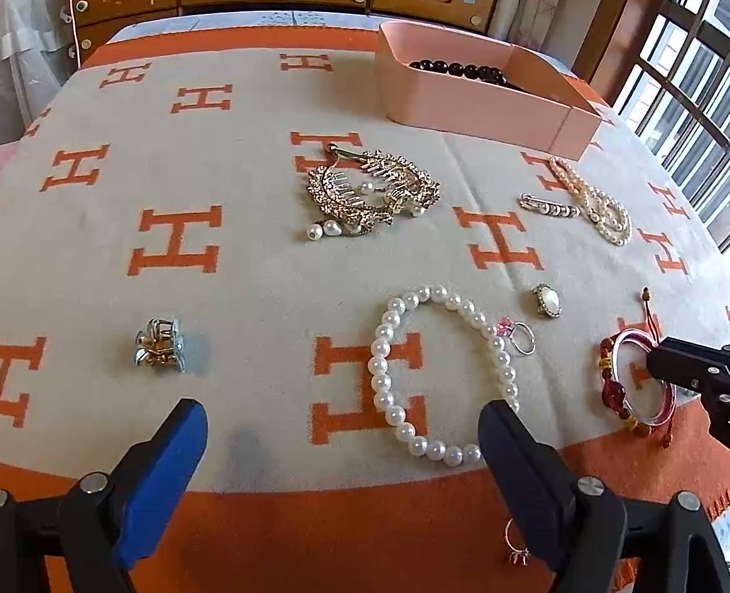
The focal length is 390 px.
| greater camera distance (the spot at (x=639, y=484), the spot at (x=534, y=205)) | spot at (x=534, y=205) |
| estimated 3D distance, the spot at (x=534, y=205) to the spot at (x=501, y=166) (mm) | 42 |
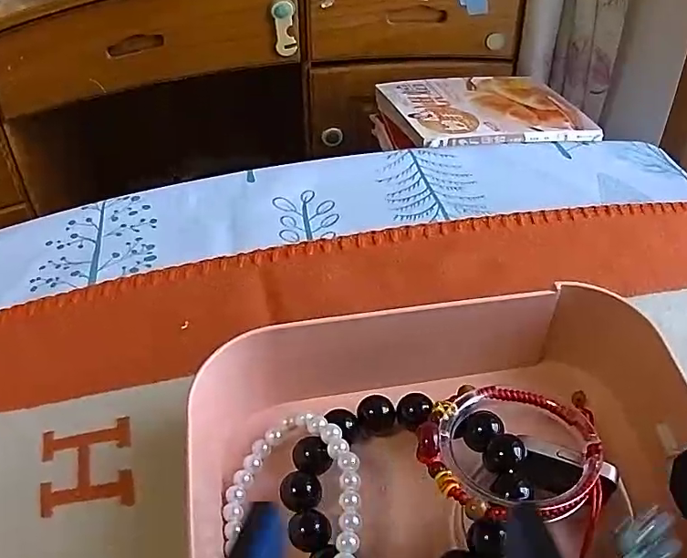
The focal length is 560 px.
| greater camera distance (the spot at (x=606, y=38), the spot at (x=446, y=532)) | spot at (x=606, y=38) |
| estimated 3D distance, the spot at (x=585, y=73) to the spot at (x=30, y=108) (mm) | 890 |
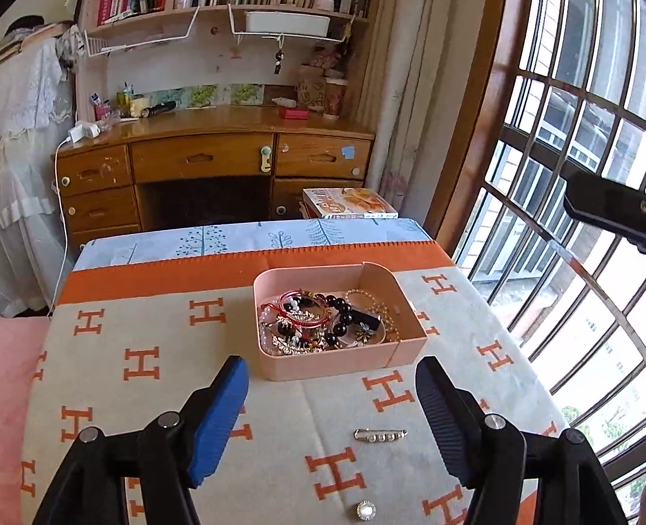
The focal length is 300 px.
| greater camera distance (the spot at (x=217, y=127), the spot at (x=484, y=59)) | spot at (x=217, y=127) |
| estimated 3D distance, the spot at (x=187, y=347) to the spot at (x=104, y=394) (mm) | 117 |
